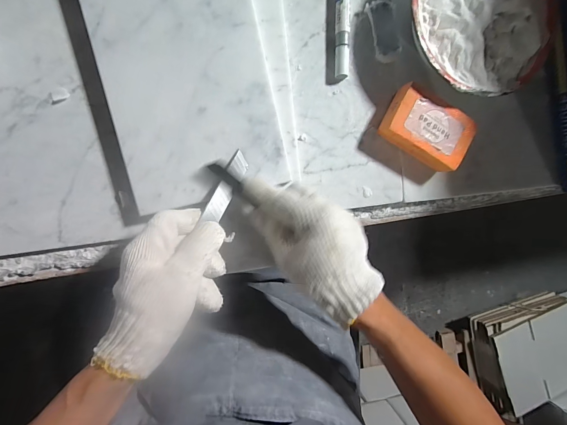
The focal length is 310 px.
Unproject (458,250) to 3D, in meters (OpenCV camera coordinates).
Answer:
(0.753, 0.164, 1.329)

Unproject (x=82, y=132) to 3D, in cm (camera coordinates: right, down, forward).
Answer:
(-19.2, -7.7, 29.0)

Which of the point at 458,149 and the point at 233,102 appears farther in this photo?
the point at 458,149

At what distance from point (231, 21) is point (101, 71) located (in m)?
0.128

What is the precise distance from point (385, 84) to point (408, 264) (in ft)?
3.501

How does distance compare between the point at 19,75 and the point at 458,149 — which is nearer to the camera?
the point at 19,75

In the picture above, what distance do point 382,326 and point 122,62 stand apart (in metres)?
0.325

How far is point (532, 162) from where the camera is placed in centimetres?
40.3

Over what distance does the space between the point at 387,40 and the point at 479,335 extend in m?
1.252

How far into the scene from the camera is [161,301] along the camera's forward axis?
22.9 cm

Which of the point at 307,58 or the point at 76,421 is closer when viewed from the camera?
the point at 76,421

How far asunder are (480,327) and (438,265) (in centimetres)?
26.6

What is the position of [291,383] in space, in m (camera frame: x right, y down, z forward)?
(0.007, 0.160, 0.284)

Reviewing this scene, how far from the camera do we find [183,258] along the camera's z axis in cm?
24.6

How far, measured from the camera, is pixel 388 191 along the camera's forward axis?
0.358m

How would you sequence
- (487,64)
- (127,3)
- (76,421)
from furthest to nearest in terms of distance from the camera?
(487,64) > (127,3) > (76,421)

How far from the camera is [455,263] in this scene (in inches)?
52.25

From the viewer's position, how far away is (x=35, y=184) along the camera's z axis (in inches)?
11.21

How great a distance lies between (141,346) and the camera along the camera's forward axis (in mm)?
219

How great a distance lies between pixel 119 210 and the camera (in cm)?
30.1

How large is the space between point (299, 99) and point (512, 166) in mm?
288

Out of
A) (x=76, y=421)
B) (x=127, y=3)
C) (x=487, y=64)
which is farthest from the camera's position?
(x=487, y=64)

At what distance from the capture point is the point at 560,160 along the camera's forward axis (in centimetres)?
39.8
